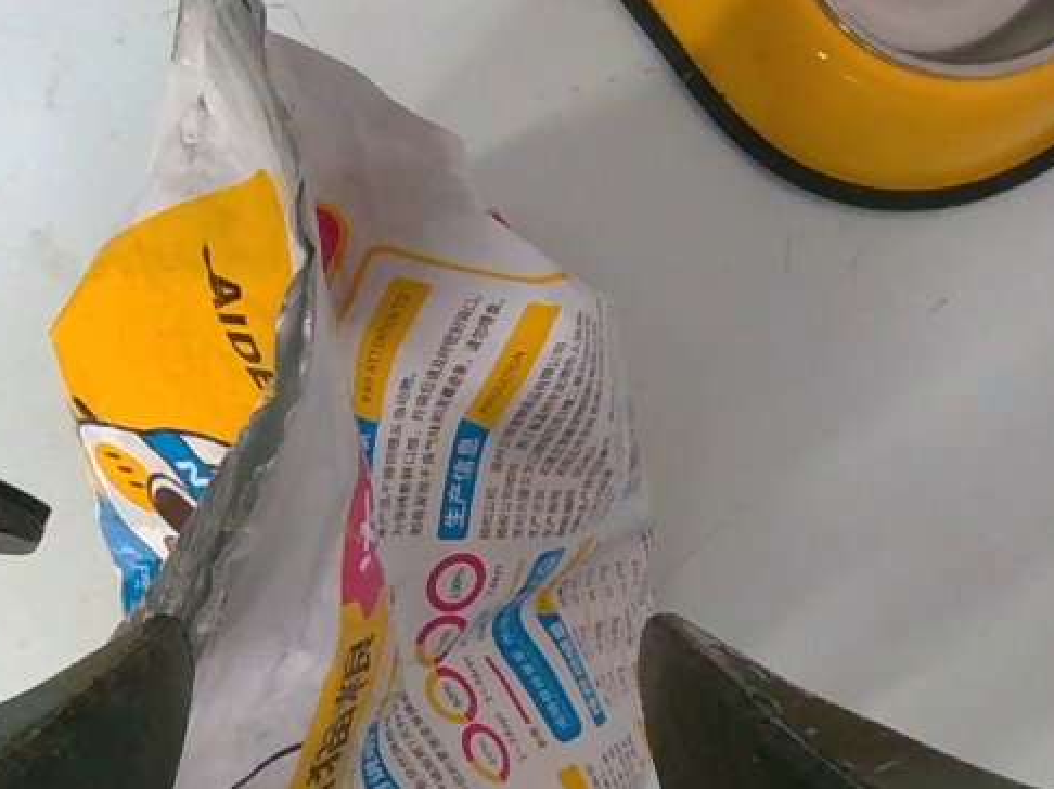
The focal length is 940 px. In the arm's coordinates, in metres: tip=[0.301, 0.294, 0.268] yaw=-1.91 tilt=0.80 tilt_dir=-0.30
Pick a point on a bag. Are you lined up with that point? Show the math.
Bag: pixel (434, 673)
Spot straight below the gripper: (432, 553)
Error right in the picture ≈ 0.000 m
Error up in the picture ≈ -0.035 m
Picture right, in the arm's axes = (cos(yaw), sin(yaw)) = (cos(-1.91), sin(-1.91)) = (-0.333, -0.943)
Picture up, in the arm's axes = (-sin(yaw), cos(yaw)) = (0.943, -0.333)
Move = error right × picture right + error up × picture up = 0.000 × (-0.333, -0.943) + (-0.035) × (0.943, -0.333) = (-0.033, 0.012) m
Target = tip + move = (0.301, 0.294) + (-0.033, 0.012) = (0.268, 0.306) m
Length of the move = √((-0.033)² + 0.012²) = 0.035 m
Lined up (within 0.02 m)? 0.035 ≥ 0.02, so no
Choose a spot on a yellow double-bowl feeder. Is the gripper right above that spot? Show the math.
Yellow double-bowl feeder: pixel (907, 102)
Spot straight below the gripper: (432, 553)
Error right in the picture ≈ 0.177 m
Error up in the picture ≈ 0.155 m
Picture right, in the arm's axes = (cos(yaw), sin(yaw)) = (cos(-1.91), sin(-1.91)) = (-0.333, -0.943)
Picture up, in the arm's axes = (-sin(yaw), cos(yaw)) = (0.943, -0.333)
Move = error right × picture right + error up × picture up = 0.177 × (-0.333, -0.943) + 0.155 × (0.943, -0.333) = (0.087, -0.219) m
Target = tip + move = (0.301, 0.294) + (0.087, -0.219) = (0.388, 0.075) m
Length of the move = √(0.087² + (-0.219)²) = 0.236 m
Lined up (within 0.02 m)? 0.236 ≥ 0.02, so no
